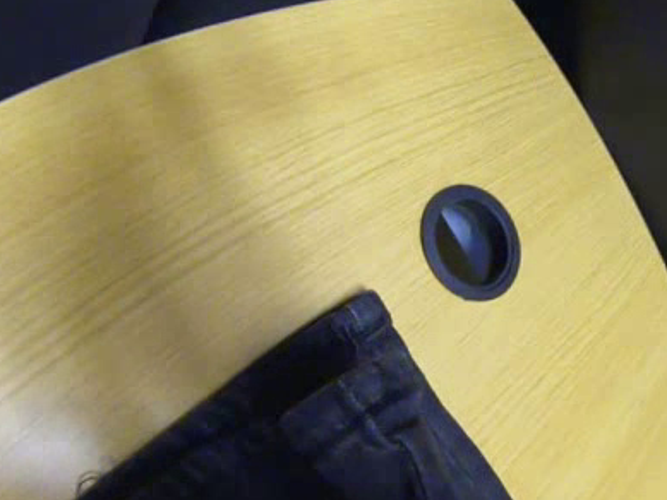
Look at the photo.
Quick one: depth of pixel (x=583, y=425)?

About 9.2 inches

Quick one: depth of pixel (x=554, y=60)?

About 11.6 inches

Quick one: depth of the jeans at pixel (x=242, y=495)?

About 5.7 inches

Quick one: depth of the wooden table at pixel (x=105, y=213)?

About 6.4 inches

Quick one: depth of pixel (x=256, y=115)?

About 7.8 inches

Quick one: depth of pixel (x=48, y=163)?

About 6.2 inches

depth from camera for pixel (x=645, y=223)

About 11.8 inches

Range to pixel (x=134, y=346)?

About 6.1 inches

